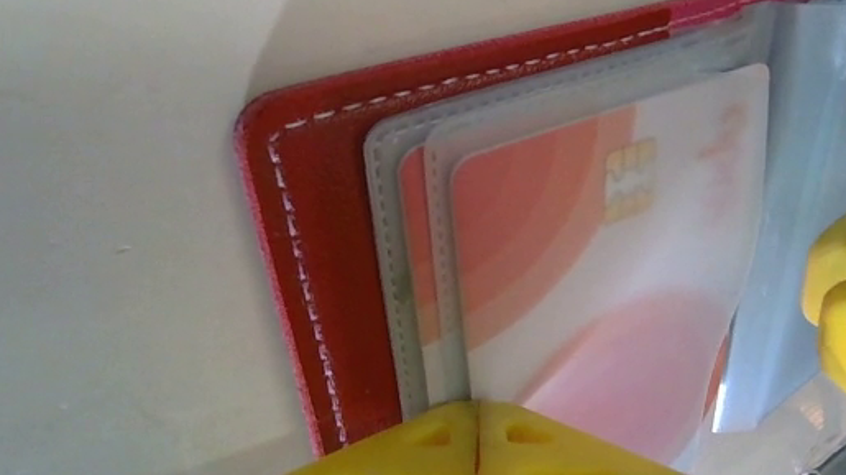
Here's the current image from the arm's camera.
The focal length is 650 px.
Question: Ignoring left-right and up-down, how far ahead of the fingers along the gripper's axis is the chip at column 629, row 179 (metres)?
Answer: 0.014 m

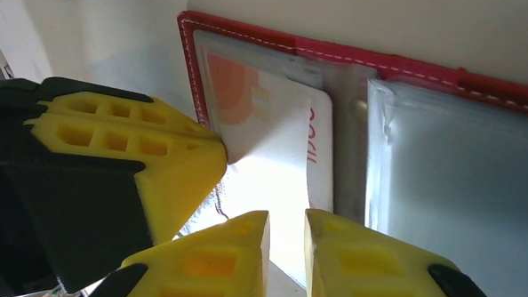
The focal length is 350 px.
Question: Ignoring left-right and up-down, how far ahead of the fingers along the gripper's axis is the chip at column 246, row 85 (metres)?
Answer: 0.033 m

